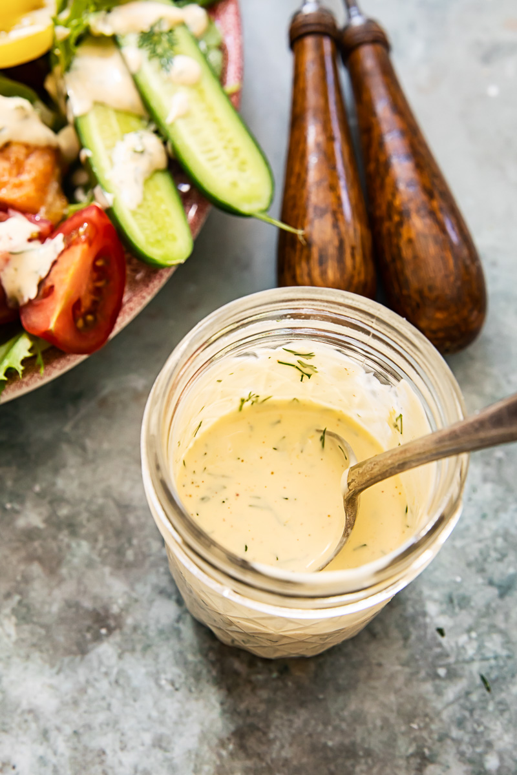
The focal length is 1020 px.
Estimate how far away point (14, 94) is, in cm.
31.3
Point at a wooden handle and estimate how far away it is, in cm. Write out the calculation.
Location: (411, 203)
Opposite edges: (356, 24), (458, 349)
Size in pixels = √((458 − 356)² + (349 − 24)²) = 341 px
Physical size ≈ 10.6 cm
Distance = focal length × physical size / size in pixels = 1020 × 10.6 / 341 = 31.7 cm
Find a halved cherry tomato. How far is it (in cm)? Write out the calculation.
Location: (81, 287)
Opposite edges: (61, 349), (102, 210)
Size in pixels = √((102 − 61)² + (349 − 210)²) = 145 px
Physical size ≈ 4.1 cm
Distance = focal length × physical size / size in pixels = 1020 × 4.1 / 145 = 28.8 cm
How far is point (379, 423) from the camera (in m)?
0.277
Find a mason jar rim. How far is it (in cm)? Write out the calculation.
Location: (271, 574)
Opposite edges: (273, 288), (329, 602)
Size in pixels = √((329 − 273)² + (602 − 288)²) = 319 px
Physical size ≈ 7.3 cm
Distance = focal length × physical size / size in pixels = 1020 × 7.3 / 319 = 23.3 cm
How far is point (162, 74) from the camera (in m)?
0.314
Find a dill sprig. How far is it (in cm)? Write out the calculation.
Location: (158, 43)
Opposite edges: (150, 27), (170, 66)
Size in pixels = √((170 − 150)² + (66 − 27)²) = 44 px
Physical size ≈ 1.4 cm
Distance = focal length × physical size / size in pixels = 1020 × 1.4 / 44 = 32.5 cm
